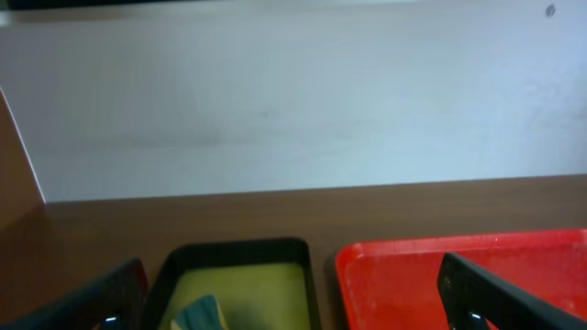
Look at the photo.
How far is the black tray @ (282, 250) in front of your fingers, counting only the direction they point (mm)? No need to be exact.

252 millimetres.

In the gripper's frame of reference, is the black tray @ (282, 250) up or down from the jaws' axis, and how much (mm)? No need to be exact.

Down: 220 millimetres.

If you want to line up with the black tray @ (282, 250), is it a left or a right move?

Left.

